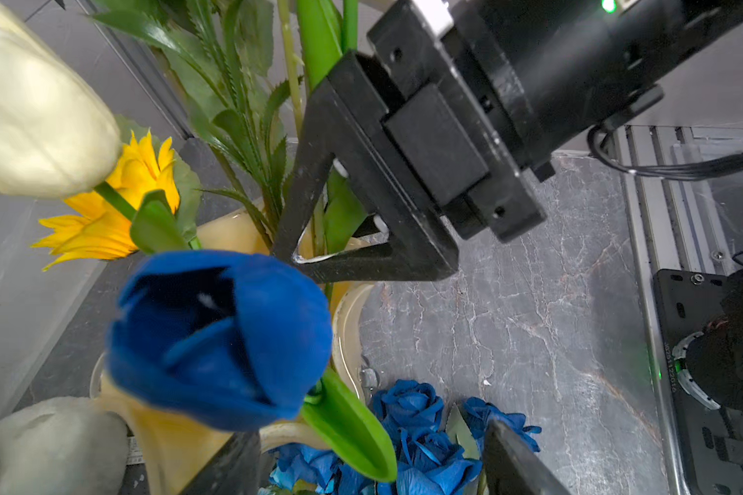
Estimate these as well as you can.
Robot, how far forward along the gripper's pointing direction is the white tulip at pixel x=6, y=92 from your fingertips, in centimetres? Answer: 2.1 cm
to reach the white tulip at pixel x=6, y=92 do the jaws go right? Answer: no
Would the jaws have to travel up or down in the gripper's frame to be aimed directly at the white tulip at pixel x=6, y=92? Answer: up
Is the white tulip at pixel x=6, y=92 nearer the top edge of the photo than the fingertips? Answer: yes
